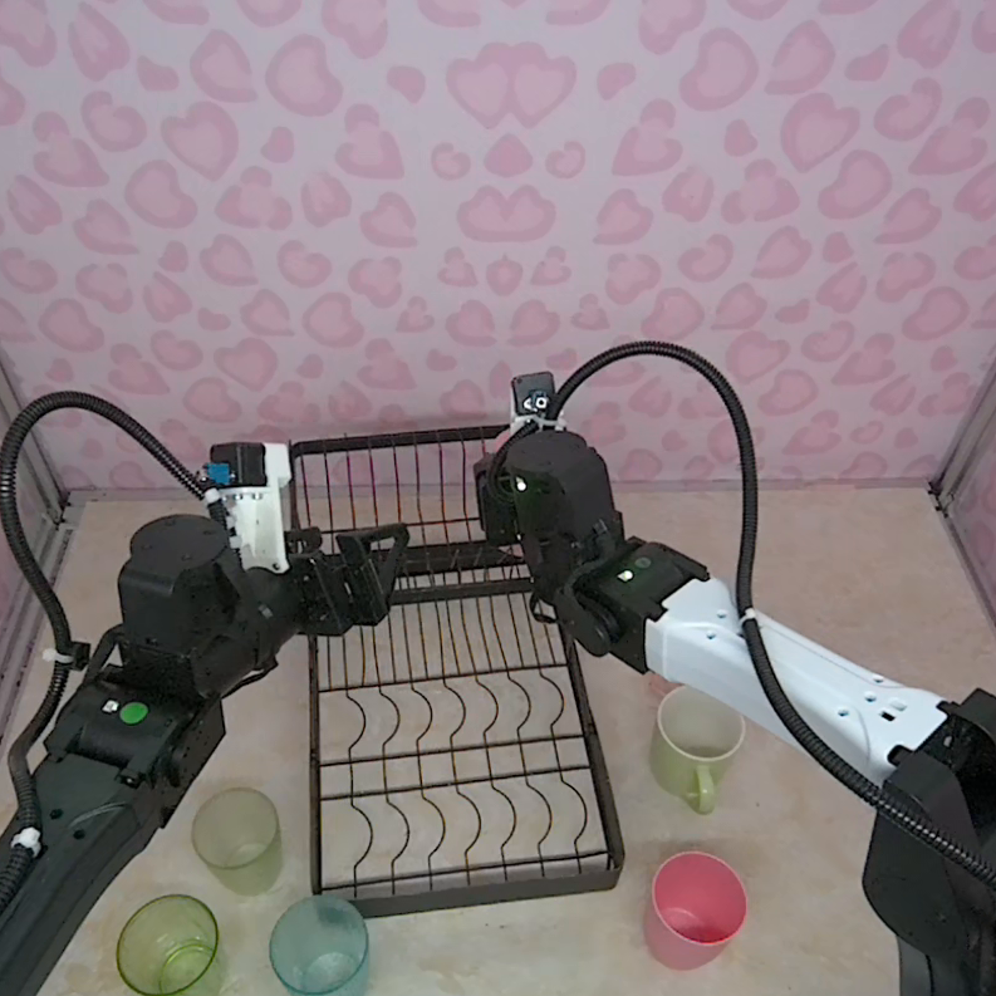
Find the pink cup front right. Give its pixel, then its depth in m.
(697, 904), 0.859 m
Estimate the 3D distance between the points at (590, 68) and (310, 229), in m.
0.32
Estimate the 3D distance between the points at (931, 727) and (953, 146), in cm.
69.1
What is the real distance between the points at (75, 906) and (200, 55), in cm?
74.7
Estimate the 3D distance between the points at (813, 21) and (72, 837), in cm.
90.0
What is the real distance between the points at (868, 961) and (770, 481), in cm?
63.0
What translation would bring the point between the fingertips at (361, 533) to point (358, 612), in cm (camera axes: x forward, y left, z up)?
-7.5, -0.6, -5.9
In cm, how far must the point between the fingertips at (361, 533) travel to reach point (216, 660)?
18.6
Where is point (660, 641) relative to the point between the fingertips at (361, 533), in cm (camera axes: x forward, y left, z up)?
-12.9, -20.8, -7.6
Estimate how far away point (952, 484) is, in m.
1.24
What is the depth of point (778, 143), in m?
0.93
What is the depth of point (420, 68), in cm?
87.6
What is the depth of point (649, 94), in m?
0.90
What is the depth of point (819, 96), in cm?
89.1
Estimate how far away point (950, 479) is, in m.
1.24
